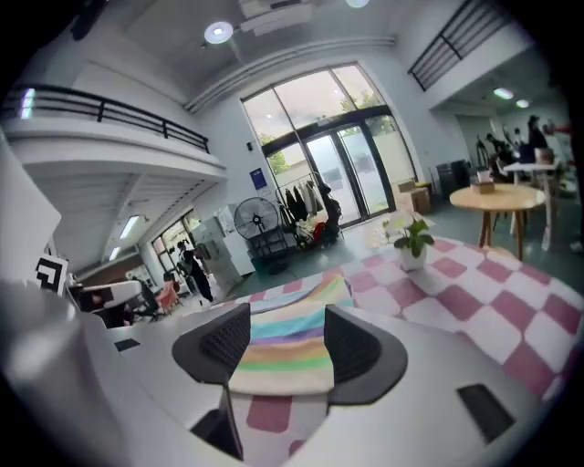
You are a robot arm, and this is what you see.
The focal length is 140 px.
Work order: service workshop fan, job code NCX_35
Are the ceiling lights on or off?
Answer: The ceiling lights are on.
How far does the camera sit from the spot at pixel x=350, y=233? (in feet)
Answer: 9.4
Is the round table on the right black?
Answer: No, the round table on the right is light wood-coloured.
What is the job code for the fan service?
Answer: The job code is NCX_35.
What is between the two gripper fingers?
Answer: A striped, multicoloured cloth
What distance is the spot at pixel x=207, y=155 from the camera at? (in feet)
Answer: 7.9
